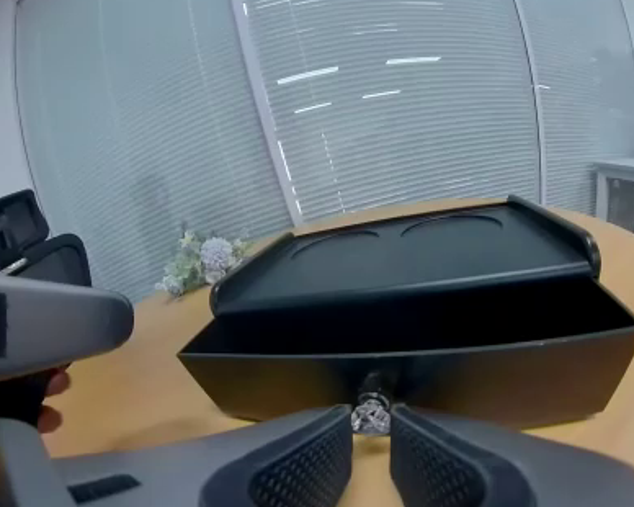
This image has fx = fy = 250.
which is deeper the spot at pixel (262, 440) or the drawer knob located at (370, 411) The drawer knob located at (370, 411)
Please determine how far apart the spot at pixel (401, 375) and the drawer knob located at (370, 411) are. 2.1 cm
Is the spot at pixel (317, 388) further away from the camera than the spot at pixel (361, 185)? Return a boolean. False
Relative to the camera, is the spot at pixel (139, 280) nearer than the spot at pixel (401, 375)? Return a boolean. False
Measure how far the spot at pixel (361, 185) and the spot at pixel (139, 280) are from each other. 91.8 cm
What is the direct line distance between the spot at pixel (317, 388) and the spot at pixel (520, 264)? 11.8 cm
